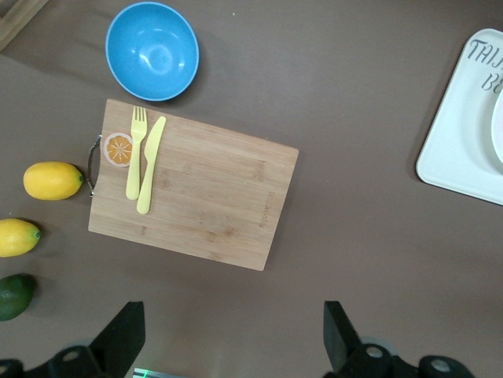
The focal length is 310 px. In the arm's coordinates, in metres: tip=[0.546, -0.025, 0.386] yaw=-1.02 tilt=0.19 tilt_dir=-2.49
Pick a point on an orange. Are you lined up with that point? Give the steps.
Orange: at (118, 145)
Spot straight below the gripper: (243, 167)
Error right in the image ≈ -0.208 m
Error up in the image ≈ 0.046 m
Image right, in the arm's axes = (cos(yaw), sin(yaw)) = (cos(-1.02), sin(-1.02)) = (0.523, -0.852)
Image up, in the arm's axes = (-sin(yaw), cos(yaw)) = (0.852, 0.523)
Move = error right × image right + error up × image up = -0.208 × (0.523, -0.852) + 0.046 × (0.852, 0.523) = (-0.070, 0.201) m
Target = tip + move = (0.546, -0.025) + (-0.070, 0.201) = (0.476, 0.176) m
Length of the move = √((-0.070)² + 0.201²) = 0.213 m
Lined up (within 0.02 m)? 0.213 ≥ 0.02, so no
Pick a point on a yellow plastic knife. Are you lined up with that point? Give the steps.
Yellow plastic knife: at (156, 133)
Spot straight below the gripper: (243, 167)
Error right in the image ≈ -0.143 m
Error up in the image ≈ 0.063 m
Image right, in the arm's axes = (cos(yaw), sin(yaw)) = (cos(-1.02), sin(-1.02)) = (0.523, -0.852)
Image up, in the arm's axes = (-sin(yaw), cos(yaw)) = (0.852, 0.523)
Move = error right × image right + error up × image up = -0.143 × (0.523, -0.852) + 0.063 × (0.852, 0.523) = (-0.021, 0.155) m
Target = tip + move = (0.546, -0.025) + (-0.021, 0.155) = (0.525, 0.130) m
Length of the move = √((-0.021)² + 0.155²) = 0.156 m
Lined up (within 0.02 m)? 0.156 ≥ 0.02, so no
